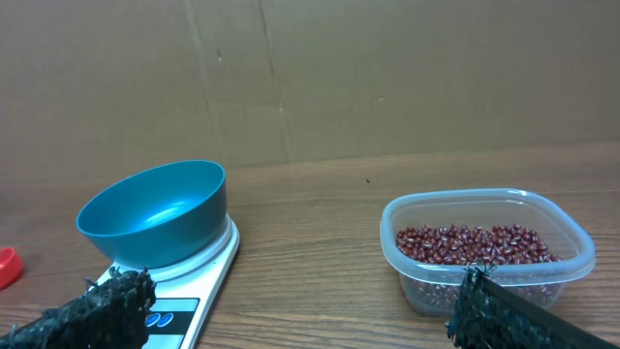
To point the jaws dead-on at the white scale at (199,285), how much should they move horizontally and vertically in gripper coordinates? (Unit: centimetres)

left: 11.7 cm; down: 17.6 cm

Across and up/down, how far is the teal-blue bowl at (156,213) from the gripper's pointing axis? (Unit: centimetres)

left: 21.0 cm; down: 15.9 cm

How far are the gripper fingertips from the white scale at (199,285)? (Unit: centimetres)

approximately 27.8 cm

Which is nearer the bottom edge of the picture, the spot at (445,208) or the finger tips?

the finger tips

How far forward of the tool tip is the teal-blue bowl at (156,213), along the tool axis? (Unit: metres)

approximately 0.296 m

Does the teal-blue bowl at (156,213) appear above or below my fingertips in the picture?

above

